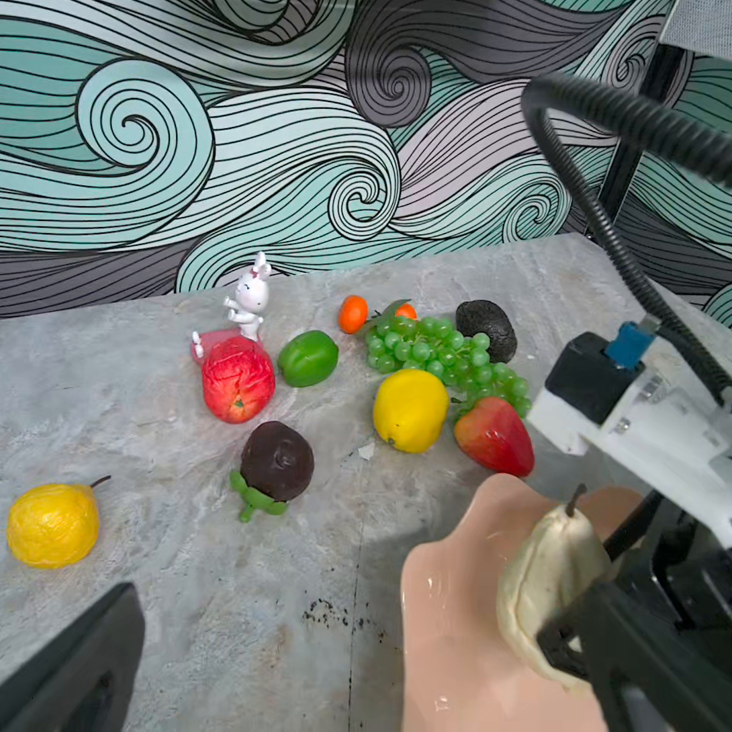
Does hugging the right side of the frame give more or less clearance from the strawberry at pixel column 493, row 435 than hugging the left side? Less.
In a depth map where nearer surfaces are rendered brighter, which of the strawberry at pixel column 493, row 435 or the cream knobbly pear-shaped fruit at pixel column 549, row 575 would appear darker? The strawberry.
